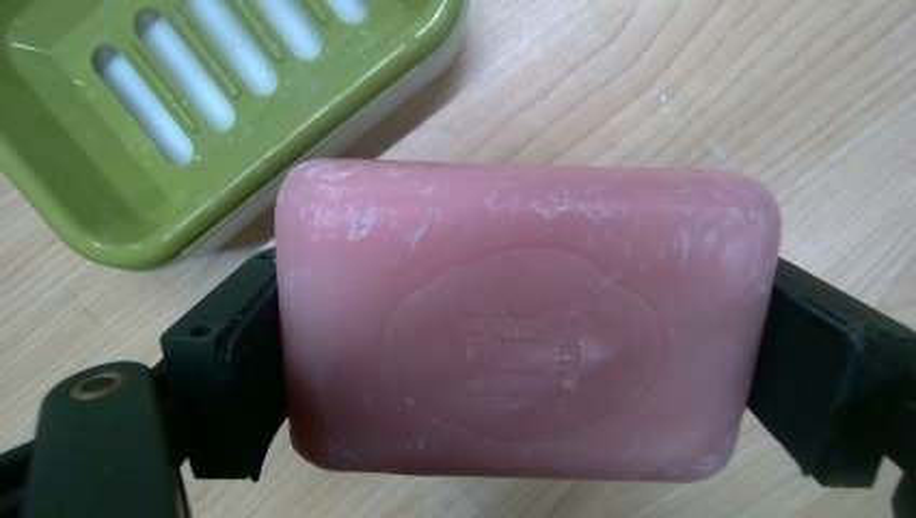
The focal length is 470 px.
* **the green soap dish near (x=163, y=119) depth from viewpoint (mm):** 145
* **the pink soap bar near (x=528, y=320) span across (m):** 0.051
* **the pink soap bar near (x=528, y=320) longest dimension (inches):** 3.0
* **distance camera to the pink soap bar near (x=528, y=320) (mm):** 72
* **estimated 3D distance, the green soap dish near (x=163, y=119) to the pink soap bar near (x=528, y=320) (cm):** 13.6
